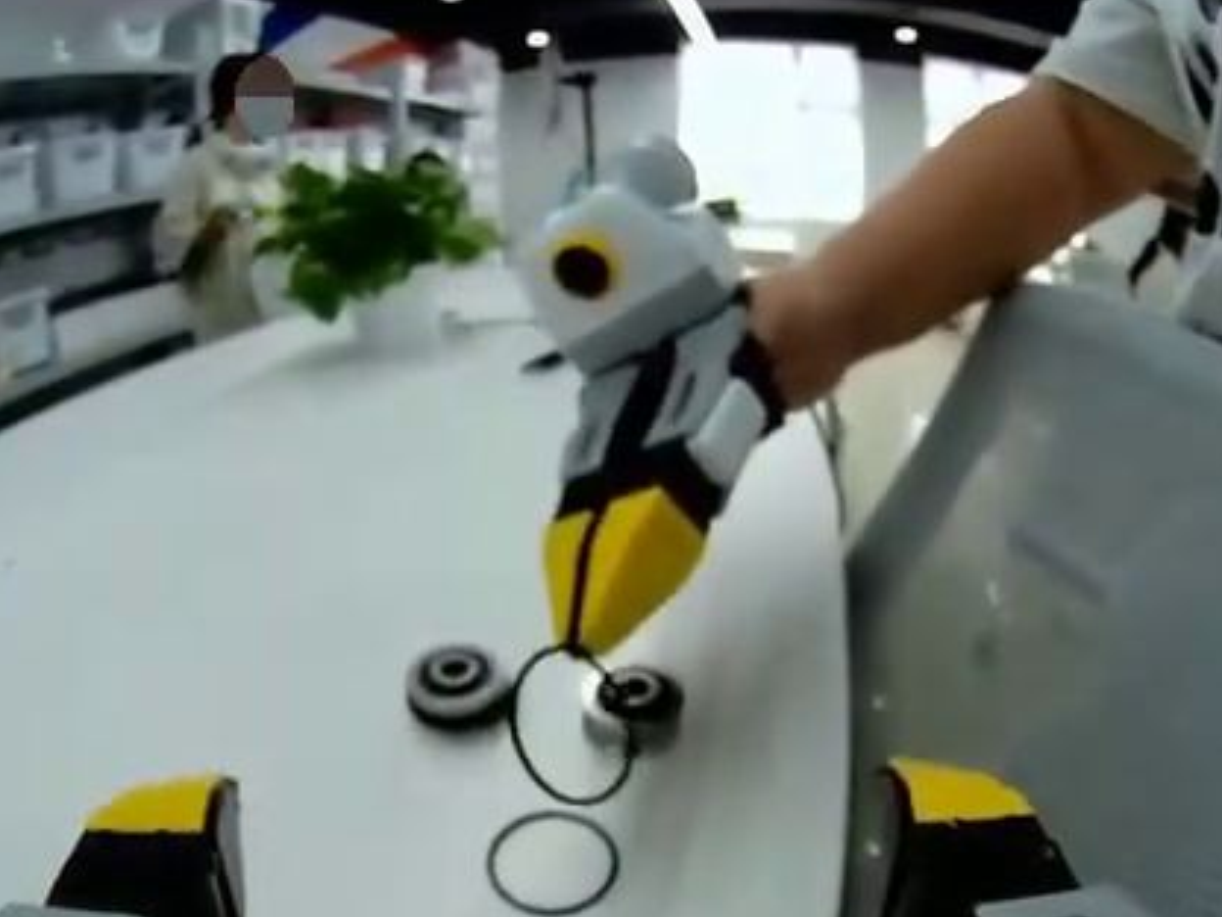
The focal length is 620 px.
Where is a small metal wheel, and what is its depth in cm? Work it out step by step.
Position in the image: (459, 689)
Edge pixels: (406, 687), (512, 687)
Span in the image = 512 - 406 = 106 px
Real span: about 4.4 cm
Distance = focal length * real span / span in the image = 620 * 4.4 / 106 = 25.7 cm
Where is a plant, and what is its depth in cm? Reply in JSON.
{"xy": [353, 233], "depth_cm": 78.3}
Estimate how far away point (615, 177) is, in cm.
21.7
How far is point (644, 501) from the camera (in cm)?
17.9
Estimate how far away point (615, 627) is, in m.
0.171
